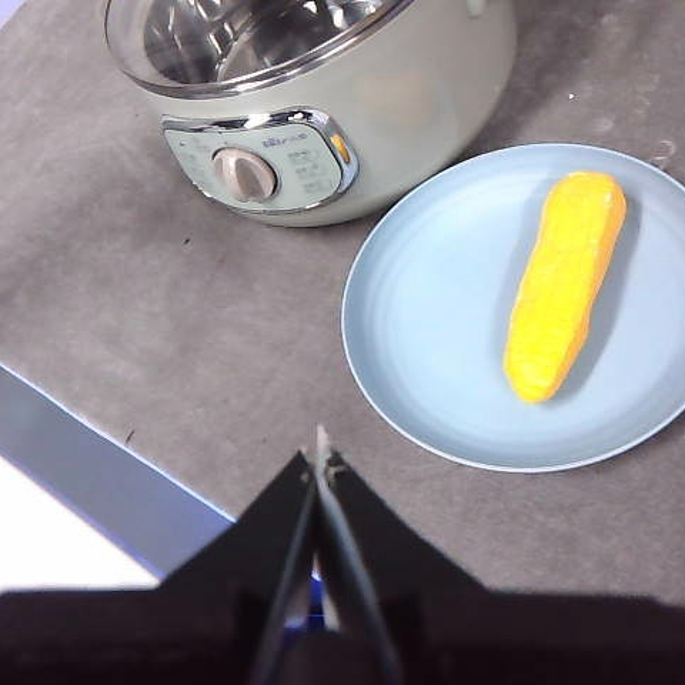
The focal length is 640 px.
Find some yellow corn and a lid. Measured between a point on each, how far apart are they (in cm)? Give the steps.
Yellow corn: at (584, 207), depth: about 33.7 cm
Lid: at (181, 49), depth: about 43.5 cm
Offset in the image plane: about 26.3 cm
Depth offset = 43.5 - 33.7 = 9.8 cm
Total distance = sqrt(offset in the image plane^2 + depth offset^2) = sqrt(26.3^2 + 9.8^2) = 28.1 cm
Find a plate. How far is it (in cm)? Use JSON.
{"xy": [435, 274], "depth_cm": 39.2}
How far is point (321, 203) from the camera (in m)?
0.391
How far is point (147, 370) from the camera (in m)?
0.448
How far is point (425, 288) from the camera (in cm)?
39.0
